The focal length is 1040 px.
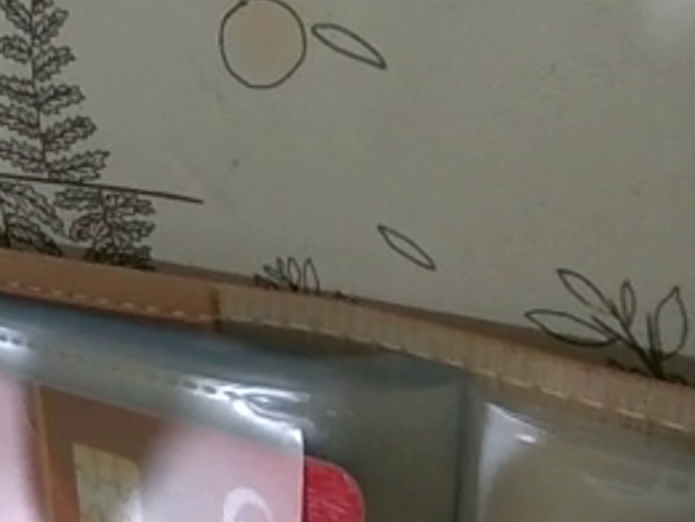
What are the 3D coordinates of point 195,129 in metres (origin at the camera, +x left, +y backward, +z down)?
(0.014, -0.097, -0.012)

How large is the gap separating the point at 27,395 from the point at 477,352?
0.044 m

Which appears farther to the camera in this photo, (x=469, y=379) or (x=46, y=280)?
(x=46, y=280)

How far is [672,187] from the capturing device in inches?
3.12

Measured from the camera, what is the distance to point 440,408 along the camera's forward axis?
84 mm

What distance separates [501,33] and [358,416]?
0.030 meters

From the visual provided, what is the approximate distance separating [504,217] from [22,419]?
50mm

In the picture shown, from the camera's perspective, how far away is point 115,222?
4.12 inches

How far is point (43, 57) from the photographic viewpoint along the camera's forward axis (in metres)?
0.104

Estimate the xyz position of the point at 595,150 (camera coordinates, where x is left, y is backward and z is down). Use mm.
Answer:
(-18, -81, -8)

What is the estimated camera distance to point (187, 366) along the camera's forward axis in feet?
0.288

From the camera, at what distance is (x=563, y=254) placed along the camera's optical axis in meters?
0.084

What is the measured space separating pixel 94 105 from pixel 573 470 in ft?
0.185

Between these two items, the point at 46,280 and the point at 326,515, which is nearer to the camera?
the point at 326,515

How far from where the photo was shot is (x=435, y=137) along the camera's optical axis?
0.284 feet

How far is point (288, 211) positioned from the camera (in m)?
0.095

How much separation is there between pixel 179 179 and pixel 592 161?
38 millimetres

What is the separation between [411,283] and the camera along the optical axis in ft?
0.298

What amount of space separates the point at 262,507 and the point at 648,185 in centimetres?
3.9

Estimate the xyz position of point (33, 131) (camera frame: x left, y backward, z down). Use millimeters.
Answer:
(33, -107, -14)

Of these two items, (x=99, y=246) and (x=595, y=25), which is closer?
(x=595, y=25)
